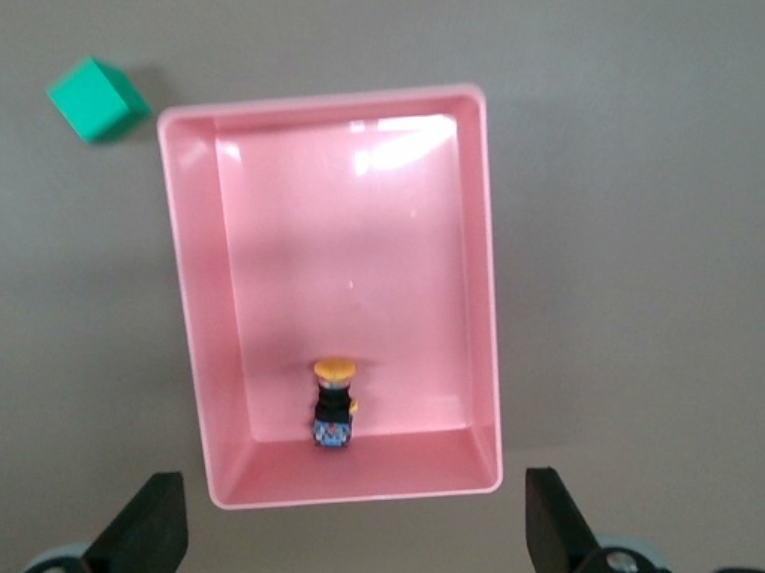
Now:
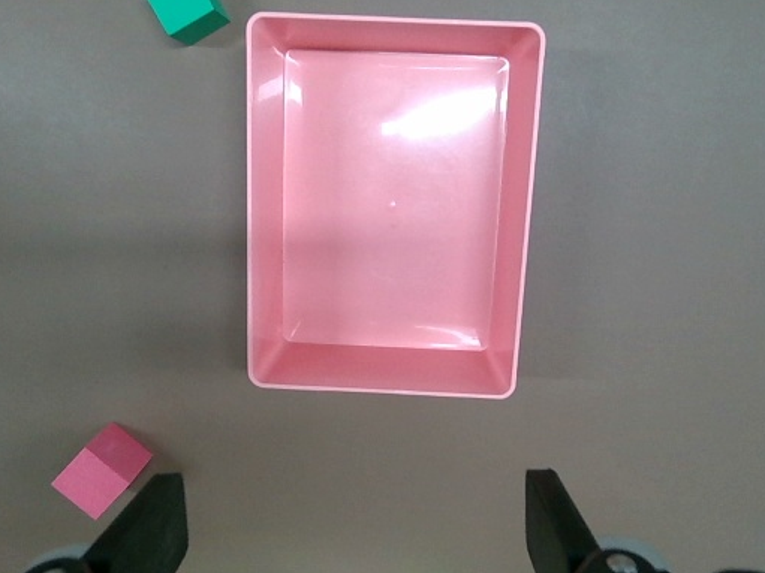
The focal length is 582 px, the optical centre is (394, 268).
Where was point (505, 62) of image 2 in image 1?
[451, 119]
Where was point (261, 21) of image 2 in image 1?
[175, 119]
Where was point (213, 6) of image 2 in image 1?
[127, 105]
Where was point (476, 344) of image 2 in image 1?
[459, 421]
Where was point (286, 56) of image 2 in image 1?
[216, 142]
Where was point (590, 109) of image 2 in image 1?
[549, 160]
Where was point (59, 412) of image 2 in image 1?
[20, 545]
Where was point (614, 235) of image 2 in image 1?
[592, 288]
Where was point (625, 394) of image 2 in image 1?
[626, 454]
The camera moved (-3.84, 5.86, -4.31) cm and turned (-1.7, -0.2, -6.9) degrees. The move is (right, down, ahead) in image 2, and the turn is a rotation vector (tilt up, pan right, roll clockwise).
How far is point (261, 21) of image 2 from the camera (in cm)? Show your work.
Same point in image 1: (175, 119)
Lens distortion: small
Without the rotation = (175, 119) rotated by (1.7, 0.2, 6.9) degrees = (196, 75)
Parallax in x = 196 - 261 = -65 px
Pixels from centre = 196 - 394 = -198 px
Depth = (focal length * move right - pixels from centre * move ahead) / parallax = (582 * (-3.84) - (-198) * (-4.31)) / (-65) = (-2234.88 - 853.38) / (-65) = -3088.26 / (-65) = 47.5 cm
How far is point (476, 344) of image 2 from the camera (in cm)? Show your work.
Same point in image 1: (459, 421)
Lens distortion: small
Without the rotation = (459, 421) rotated by (1.7, 0.2, 6.9) degrees = (443, 410)
Parallax in y = 410 - 344 = 66 px
Pixels from centre = 410 - 268 = 142 px
Depth = (focal length * move down - pixels from centre * move ahead) / parallax = (582 * 5.86 - 142 * (-4.31)) / 66 = (3410.52 - (-612.02)) / 66 = 4022.54 / 66 = 60.9 cm
